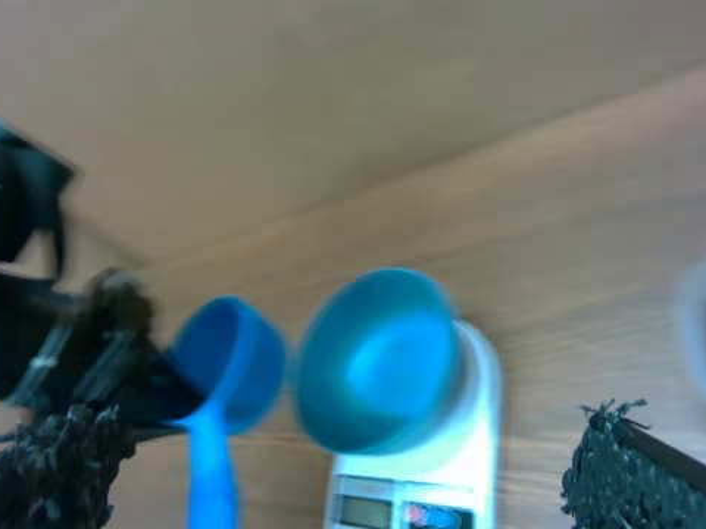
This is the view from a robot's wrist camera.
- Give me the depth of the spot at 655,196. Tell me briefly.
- Somewhere near 43.6 centimeters.
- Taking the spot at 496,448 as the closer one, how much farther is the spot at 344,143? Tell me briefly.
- Looks like 27.3 centimeters.
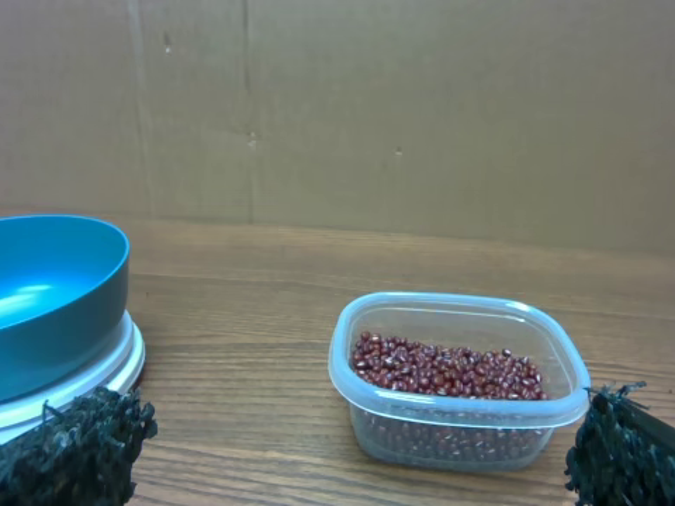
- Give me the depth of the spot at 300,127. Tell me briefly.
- Somewhere near 58.1 centimeters.
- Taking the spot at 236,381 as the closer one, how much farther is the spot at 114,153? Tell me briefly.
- Looks like 26.5 centimeters.
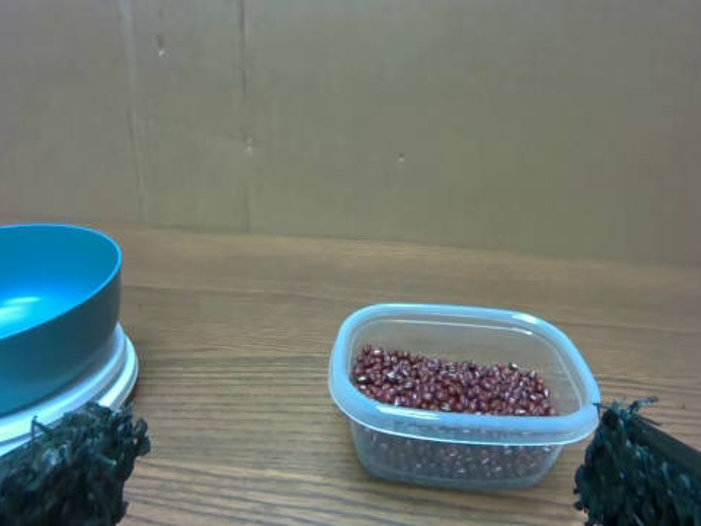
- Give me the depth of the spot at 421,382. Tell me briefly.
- Somewhere near 31.7 centimeters.
